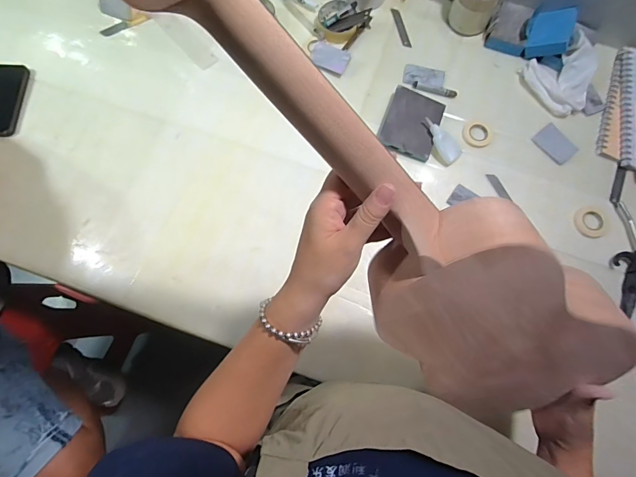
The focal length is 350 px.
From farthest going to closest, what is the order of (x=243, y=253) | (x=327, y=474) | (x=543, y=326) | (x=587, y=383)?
(x=243, y=253)
(x=587, y=383)
(x=543, y=326)
(x=327, y=474)

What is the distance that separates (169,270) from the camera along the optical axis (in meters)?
0.588

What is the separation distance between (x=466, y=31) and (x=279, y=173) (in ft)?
1.538

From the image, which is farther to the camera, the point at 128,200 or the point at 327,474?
the point at 128,200

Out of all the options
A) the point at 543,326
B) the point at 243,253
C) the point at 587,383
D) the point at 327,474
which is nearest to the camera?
the point at 327,474

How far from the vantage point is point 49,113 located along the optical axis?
0.662 metres

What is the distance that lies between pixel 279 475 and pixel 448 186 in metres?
0.533

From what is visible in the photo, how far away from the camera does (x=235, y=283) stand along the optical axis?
57.7cm

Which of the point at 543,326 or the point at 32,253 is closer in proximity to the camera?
the point at 543,326

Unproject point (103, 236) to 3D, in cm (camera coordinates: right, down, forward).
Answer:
(-36.0, -0.3, 60.0)

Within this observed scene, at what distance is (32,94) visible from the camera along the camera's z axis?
669 mm

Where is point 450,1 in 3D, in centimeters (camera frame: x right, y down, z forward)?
(26.7, -47.6, 71.6)

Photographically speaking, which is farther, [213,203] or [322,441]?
[213,203]

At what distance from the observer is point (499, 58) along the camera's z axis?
684 millimetres

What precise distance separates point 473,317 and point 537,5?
2.251ft

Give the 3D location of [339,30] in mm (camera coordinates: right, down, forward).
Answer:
(41, -406, 698)

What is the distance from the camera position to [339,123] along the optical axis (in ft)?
0.779

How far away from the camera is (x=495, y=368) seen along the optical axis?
1.092ft

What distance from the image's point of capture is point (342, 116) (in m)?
0.238

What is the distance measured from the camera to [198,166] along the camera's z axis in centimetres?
62.6

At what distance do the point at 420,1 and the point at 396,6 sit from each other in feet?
0.175

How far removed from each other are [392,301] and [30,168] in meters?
0.675

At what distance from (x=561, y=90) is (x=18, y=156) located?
38.43 inches
